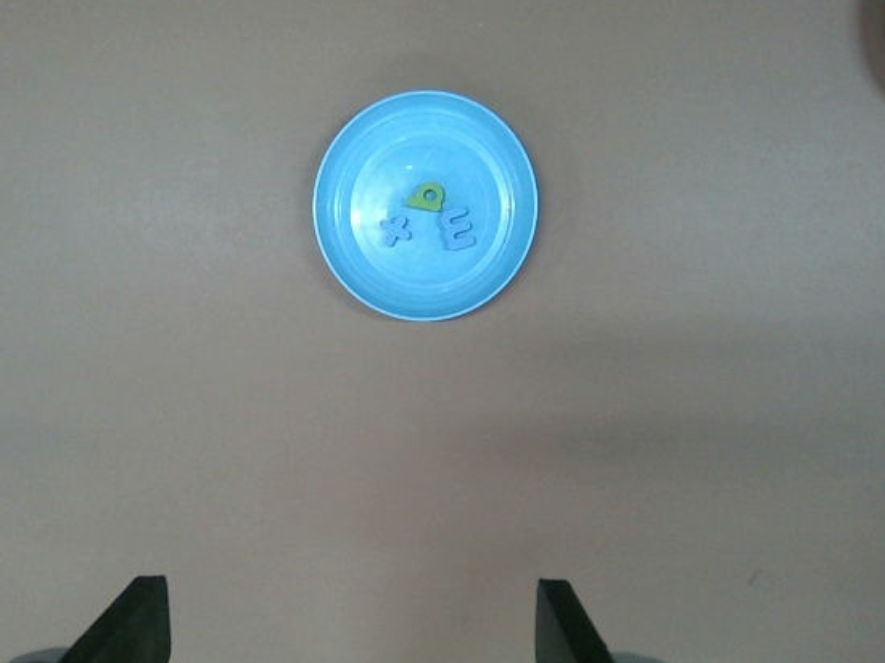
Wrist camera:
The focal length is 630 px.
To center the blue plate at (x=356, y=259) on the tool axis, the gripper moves 2.2 centimetres to the left and 13.5 centimetres up.
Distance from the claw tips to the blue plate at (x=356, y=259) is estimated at 44.2 centimetres.
